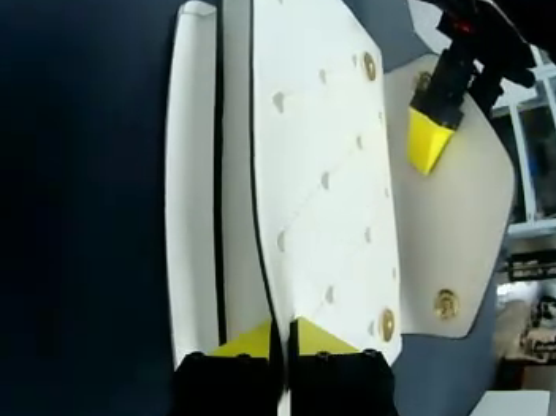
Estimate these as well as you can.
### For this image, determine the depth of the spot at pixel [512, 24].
It's 13.5 centimetres away.

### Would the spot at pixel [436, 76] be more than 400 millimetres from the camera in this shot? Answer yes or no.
no

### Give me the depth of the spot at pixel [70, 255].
Roughly 10.8 centimetres from the viewpoint.

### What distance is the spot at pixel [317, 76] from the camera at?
Maybe 13.7 centimetres.

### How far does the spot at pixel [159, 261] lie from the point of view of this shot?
The camera is 13.4 centimetres from the spot at pixel [159, 261].

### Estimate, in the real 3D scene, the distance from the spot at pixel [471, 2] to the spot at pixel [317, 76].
Straight line: 10.4 centimetres.

